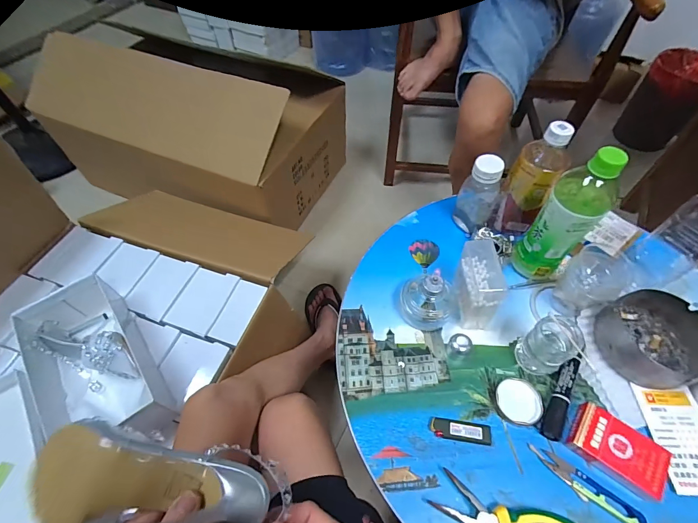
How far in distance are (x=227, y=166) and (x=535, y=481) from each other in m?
1.075

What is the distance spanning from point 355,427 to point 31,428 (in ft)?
1.837

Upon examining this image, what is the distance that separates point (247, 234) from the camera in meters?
0.977

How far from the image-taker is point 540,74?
124.8cm

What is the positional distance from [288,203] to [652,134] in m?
1.416

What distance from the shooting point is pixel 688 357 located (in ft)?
1.494

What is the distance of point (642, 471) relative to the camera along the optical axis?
37.3cm

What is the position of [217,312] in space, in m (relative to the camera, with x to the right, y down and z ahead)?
(-0.265, 0.103, 0.706)

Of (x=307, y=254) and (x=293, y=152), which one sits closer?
(x=293, y=152)

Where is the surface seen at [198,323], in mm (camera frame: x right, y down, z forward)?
(-299, 123, 698)

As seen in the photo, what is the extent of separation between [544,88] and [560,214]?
767mm

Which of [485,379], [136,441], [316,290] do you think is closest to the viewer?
[136,441]

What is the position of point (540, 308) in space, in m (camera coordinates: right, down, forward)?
(0.278, 0.068, 0.512)

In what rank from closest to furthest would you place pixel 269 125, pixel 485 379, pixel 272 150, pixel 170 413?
pixel 485 379, pixel 170 413, pixel 272 150, pixel 269 125

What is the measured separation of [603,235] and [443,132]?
114.0 centimetres

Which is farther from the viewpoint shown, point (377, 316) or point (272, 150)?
point (272, 150)

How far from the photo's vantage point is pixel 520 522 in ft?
1.156

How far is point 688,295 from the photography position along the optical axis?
0.517m

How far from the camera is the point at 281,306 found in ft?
2.520

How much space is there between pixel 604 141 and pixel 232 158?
1.620 m

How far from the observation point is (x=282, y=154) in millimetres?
985

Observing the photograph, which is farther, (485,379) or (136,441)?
(485,379)

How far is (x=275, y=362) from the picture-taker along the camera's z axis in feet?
2.332
